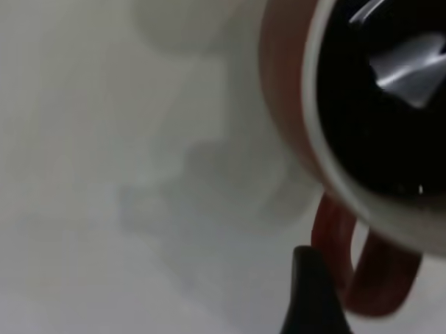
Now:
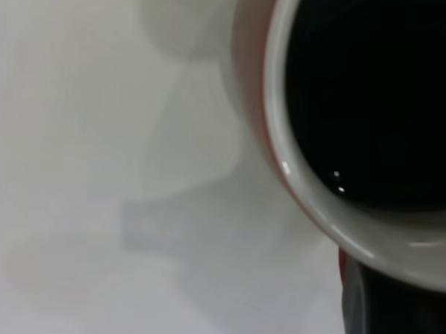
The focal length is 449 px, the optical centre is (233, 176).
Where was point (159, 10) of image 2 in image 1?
out of view
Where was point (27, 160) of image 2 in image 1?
[124, 19]
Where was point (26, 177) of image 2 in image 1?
[120, 39]
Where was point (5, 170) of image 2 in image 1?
[99, 28]
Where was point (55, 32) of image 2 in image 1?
out of view
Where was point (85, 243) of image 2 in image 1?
[167, 118]
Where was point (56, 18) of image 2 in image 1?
out of view
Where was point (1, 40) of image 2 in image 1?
out of view
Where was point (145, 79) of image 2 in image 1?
out of view
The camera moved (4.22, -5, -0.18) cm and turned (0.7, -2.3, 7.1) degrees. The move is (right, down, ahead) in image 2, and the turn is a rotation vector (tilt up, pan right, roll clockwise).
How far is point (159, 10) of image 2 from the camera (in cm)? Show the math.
In image 1: out of view, so can't triangulate
Estimated depth ≈ 17.1 cm
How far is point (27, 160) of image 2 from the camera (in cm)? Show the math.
In image 1: (124, 19)
Lens distortion: small
Corrected for the turn = (124, 19) rotated by (-0.7, 2.3, -7.1) degrees = (125, 40)
Disparity in y = 40 − 160 = -120 px
Pixels from centre = 40 − 176 = -136 px
Depth = (focal length × move down − pixels from centre × move ahead) / disparity = (449 × (-5) − (-136) × (-0.18)) / (-120) = (-2245 − 24.48) / (-120) = -2269.48 / (-120) = 18.9 cm
